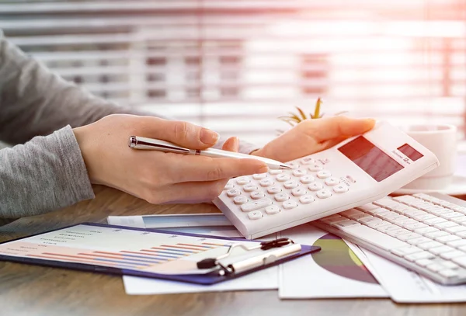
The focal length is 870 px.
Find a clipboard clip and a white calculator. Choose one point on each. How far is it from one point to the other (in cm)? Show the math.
Clipboard clip: pixel (253, 259), depth ≈ 68.1 cm
White calculator: pixel (325, 182), depth ≈ 82.5 cm
Gap across the image ≈ 9.2 cm
Depth gap = 82.5 − 68.1 = 14.4 cm
Distance = √(gap across the image² + depth gap²) = √(9.2² + 14.4²) = 17.1 cm
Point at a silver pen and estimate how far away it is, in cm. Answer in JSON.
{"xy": [207, 153], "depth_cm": 77.2}
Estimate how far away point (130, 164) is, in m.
0.770
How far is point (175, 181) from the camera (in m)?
0.763
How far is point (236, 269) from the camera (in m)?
0.670
